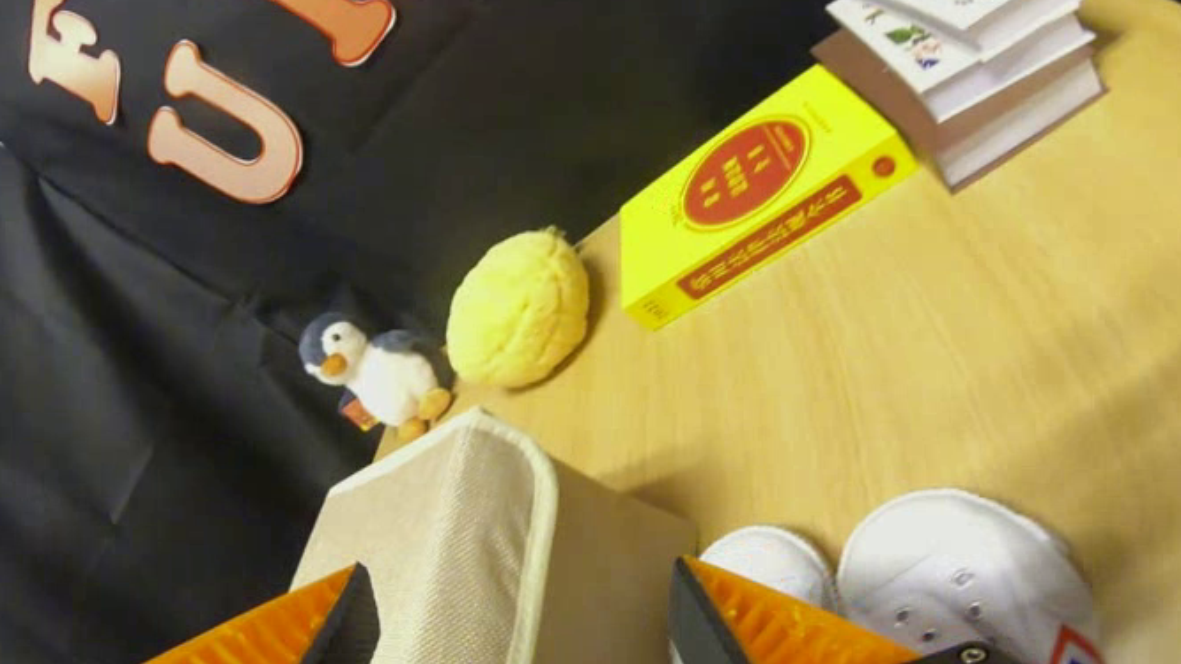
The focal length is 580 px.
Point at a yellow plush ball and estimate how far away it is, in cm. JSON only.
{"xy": [524, 293], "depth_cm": 52.5}
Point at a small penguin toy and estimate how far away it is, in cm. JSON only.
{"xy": [376, 363], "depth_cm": 73.9}
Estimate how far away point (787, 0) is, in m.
0.482
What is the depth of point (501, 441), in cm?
25.1
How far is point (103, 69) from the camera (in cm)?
71.7
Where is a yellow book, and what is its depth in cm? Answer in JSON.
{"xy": [808, 156], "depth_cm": 37.6}
